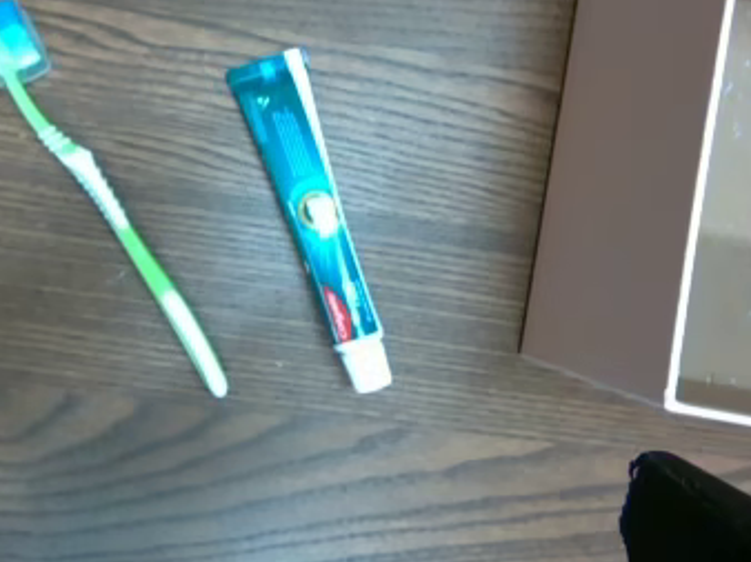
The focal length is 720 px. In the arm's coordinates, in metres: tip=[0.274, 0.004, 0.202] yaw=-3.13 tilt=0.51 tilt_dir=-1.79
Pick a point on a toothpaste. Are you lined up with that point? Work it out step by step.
Toothpaste: at (267, 83)
Going straight down, the gripper lands at: (210, 320)
Offset right in the picture ≈ 0.022 m
Offset up in the picture ≈ 0.100 m
Picture right, in the arm's axes = (cos(yaw), sin(yaw)) = (cos(-3.13), sin(-3.13)) = (-1.000, -0.012)
Picture up, in the arm's axes = (-sin(yaw), cos(yaw)) = (0.012, -1.000)
Move = offset right * picture right + offset up * picture up = 0.022 * (-1.000, -0.012) + 0.100 * (0.012, -1.000) = (-0.021, -0.100) m
New position = tip + move = (0.274, 0.004) + (-0.021, -0.100) = (0.253, -0.096) m
Distance to move = sqrt((-0.021)^2 + (-0.100)^2) = 0.102 m
Lined up (within 0.02 m)? 0.102 >= 0.02, so no
